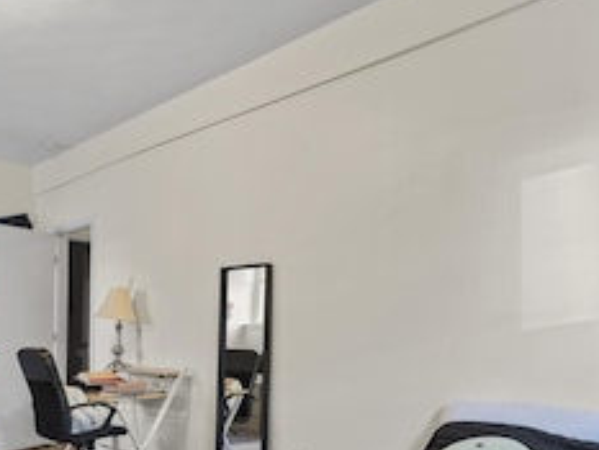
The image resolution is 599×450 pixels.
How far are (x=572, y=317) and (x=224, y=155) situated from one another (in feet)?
7.03

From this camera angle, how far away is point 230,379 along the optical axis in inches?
130

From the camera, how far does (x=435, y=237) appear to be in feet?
8.78

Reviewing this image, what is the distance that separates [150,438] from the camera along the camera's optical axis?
130 inches

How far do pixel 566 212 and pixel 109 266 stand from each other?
3.21 m

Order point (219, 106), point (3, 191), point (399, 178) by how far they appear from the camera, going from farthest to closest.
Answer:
point (3, 191) → point (219, 106) → point (399, 178)

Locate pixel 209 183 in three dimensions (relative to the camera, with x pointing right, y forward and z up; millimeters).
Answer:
(-626, 3665, 228)

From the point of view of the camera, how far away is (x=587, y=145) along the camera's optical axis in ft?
7.80

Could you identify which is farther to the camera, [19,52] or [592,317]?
[19,52]

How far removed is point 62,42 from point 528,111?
235cm

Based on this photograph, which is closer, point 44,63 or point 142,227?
point 44,63

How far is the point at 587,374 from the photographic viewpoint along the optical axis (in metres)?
2.22

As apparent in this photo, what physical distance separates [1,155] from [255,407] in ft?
11.3

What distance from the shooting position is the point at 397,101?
290 centimetres

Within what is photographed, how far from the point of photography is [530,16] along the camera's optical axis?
258cm

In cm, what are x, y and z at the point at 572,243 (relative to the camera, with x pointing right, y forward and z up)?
(99, 234, -11)

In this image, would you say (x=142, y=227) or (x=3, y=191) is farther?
(x=3, y=191)

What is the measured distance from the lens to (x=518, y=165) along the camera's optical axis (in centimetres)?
252

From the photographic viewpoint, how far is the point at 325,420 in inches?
113

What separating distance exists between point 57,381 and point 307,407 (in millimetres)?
1482

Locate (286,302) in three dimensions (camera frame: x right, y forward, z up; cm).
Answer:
(-11, 314, -46)

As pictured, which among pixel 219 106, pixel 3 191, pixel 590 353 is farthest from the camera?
pixel 3 191

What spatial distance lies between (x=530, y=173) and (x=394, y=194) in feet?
1.94
